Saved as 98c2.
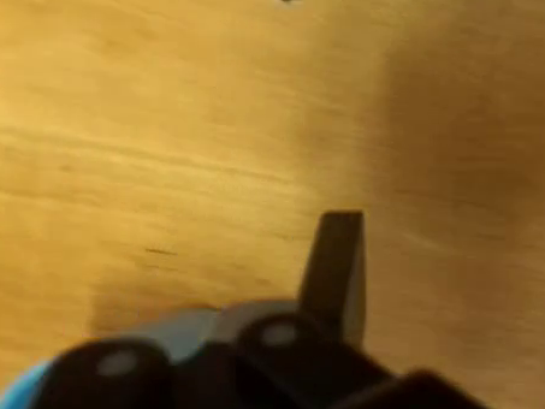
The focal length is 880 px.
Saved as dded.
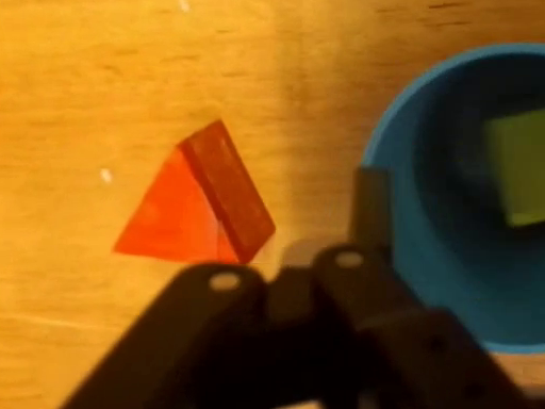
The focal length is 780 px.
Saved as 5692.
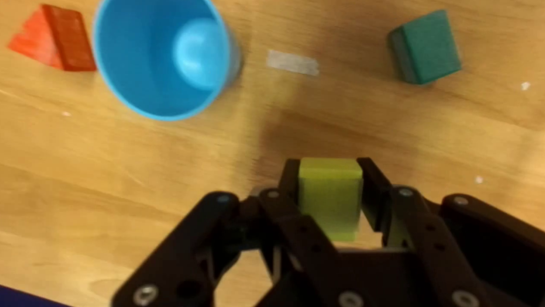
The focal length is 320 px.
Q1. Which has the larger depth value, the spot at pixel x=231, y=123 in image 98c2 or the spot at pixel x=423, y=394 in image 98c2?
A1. The spot at pixel x=231, y=123 in image 98c2

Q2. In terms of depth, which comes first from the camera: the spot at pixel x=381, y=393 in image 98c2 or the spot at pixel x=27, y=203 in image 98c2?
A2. The spot at pixel x=381, y=393 in image 98c2

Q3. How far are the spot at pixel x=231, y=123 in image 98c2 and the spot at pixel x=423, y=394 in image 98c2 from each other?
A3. About 0.256 meters

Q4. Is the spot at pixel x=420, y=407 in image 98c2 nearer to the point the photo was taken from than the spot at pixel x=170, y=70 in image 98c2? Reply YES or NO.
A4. YES

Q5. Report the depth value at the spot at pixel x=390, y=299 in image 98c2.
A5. About 0.336 meters

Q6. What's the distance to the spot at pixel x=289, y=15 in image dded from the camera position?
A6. About 0.272 meters

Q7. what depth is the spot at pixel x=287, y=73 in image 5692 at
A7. About 0.255 meters

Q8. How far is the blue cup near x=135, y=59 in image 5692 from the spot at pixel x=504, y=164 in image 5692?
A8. About 0.287 meters

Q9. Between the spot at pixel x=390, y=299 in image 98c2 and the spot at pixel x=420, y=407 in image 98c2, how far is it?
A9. About 0.246 meters

